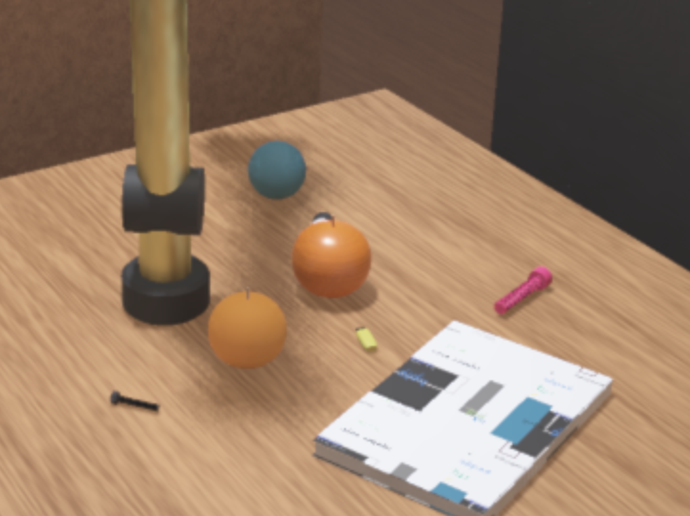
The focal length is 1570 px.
Operator: How far is the ball @ (276, 171) from me, looking through this camera?
A: 148 centimetres
B: 98 centimetres
Robot: A
Operator: How far is the bolt @ (524, 289) from me, looking through this camera?
A: 136 centimetres
B: 85 centimetres
Robot: A
Operator: How far is the book @ (463, 423) from me, looking through this camera?
A: 459 centimetres
B: 233 centimetres
C: 118 centimetres
Robot: C
Operator: How far is point (448, 451) from me, looking through this camera?
A: 200 centimetres
B: 606 centimetres
C: 348 centimetres
D: 115 centimetres
Robot: D
Operator: How far is point (316, 451) from me, looking through this camera?
A: 354 centimetres
B: 66 centimetres
C: 202 centimetres
D: 116 centimetres
Robot: D
Operator: How far is point (16, 478) from me, looking through this camera?
A: 76 centimetres
B: 51 centimetres
C: 112 centimetres
D: 34 centimetres
Robot: C
Operator: Farther one, point (499, 375) or point (530, 243)?
A: point (530, 243)
B: point (499, 375)
Robot: A
Operator: If I'm looking through this camera, how far away is point (429, 285)?
A: 72 centimetres
B: 20 centimetres
C: 138 centimetres
D: 38 centimetres
Robot: C
